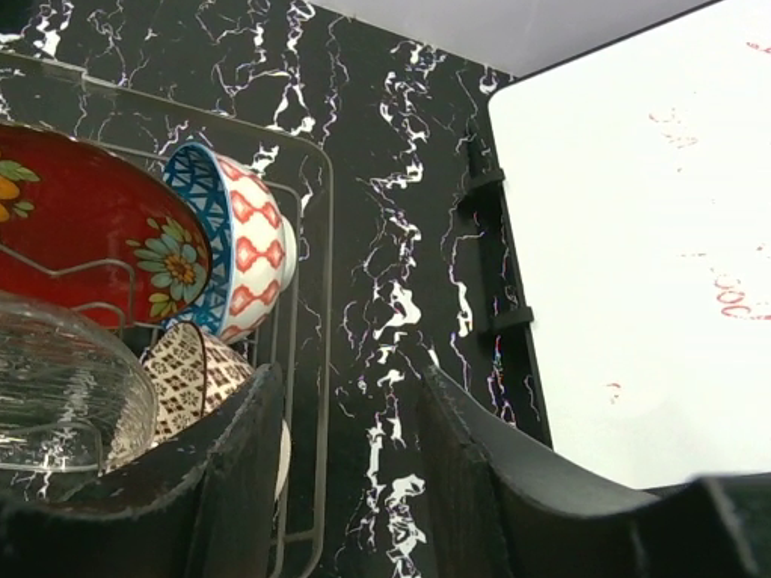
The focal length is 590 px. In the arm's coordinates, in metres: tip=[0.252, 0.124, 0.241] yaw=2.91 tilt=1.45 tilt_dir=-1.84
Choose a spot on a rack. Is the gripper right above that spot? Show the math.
Rack: at (47, 92)
Where the gripper would land: (234, 548)
Offset right in the picture ≈ -0.179 m
Offset up in the picture ≈ 0.315 m
Picture right, in the arm's axes = (cos(yaw), sin(yaw)) = (cos(2.91), sin(2.91)) = (-0.973, 0.230)
Picture up, in the arm's axes = (-sin(yaw), cos(yaw)) = (-0.230, -0.973)
Move = offset right × picture right + offset up × picture up = -0.179 × (-0.973, 0.230) + 0.315 × (-0.230, -0.973) = (0.102, -0.348) m
Target = tip + move = (0.252, 0.124) + (0.102, -0.348) = (0.354, -0.224) m
Distance to move = √(0.102² + (-0.348)²) = 0.363 m
Lined up (within 0.02 m)? 0.363 ≥ 0.02, so no
